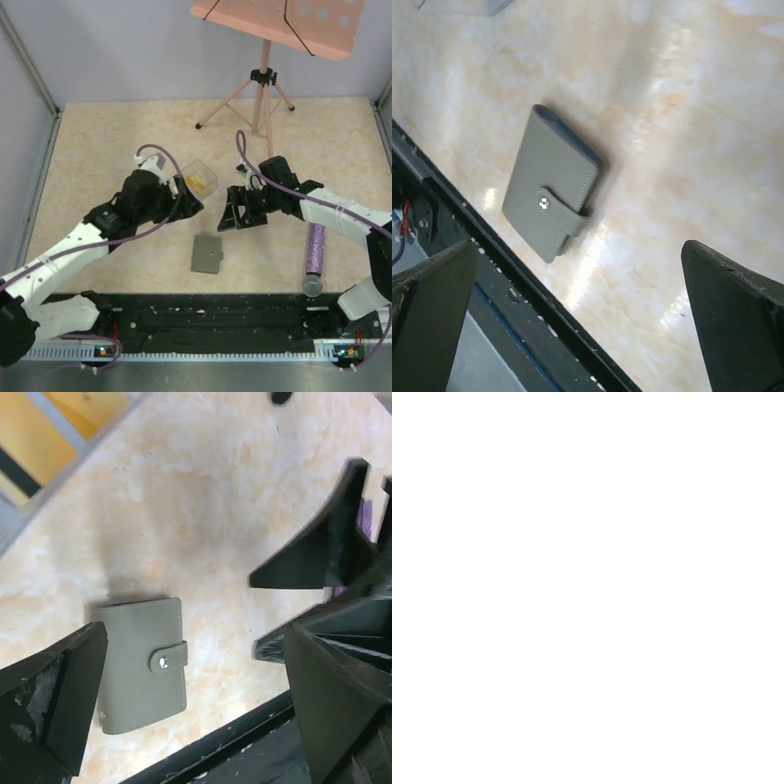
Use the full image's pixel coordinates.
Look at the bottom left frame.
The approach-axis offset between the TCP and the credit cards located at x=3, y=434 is 14.2cm.
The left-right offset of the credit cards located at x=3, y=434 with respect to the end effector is 12.3cm left.
